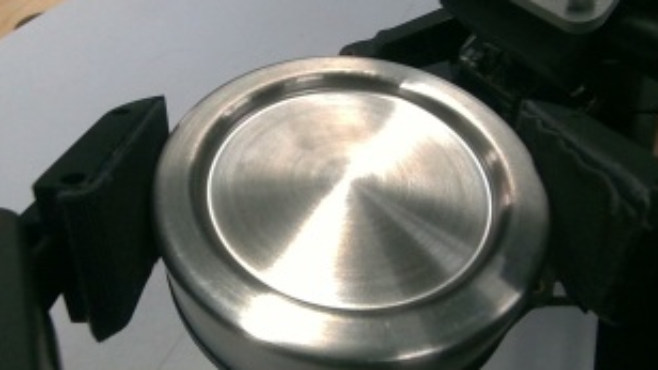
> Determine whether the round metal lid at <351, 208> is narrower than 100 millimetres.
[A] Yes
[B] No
A
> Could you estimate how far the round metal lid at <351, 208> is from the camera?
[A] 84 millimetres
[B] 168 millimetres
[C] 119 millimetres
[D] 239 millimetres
A
